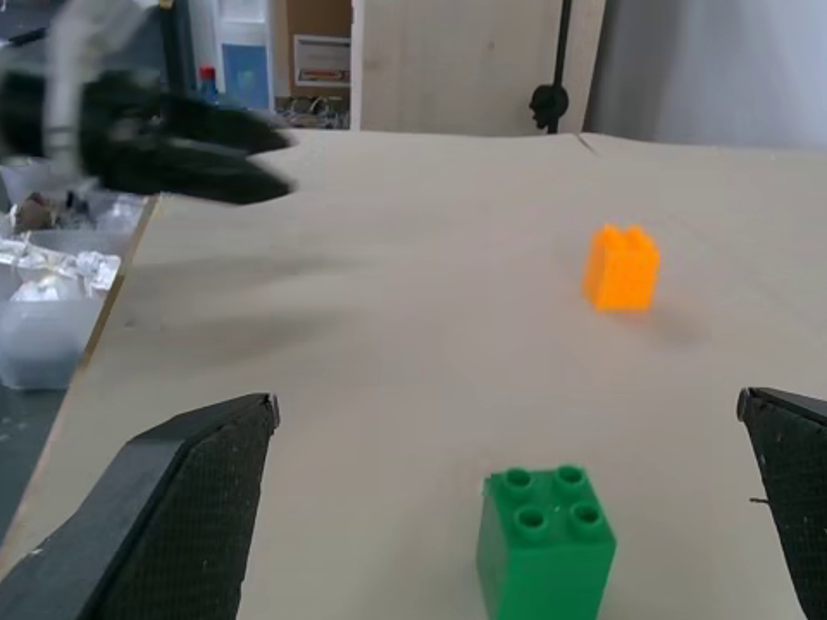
Along the camera's depth axis, the orange cube at [622, 267] relative to the green cube at [547, 546] is farther.
Looking at the image, the green cube at [547, 546] is positioned relative to the orange cube at [622, 267] in this vertical direction: down.
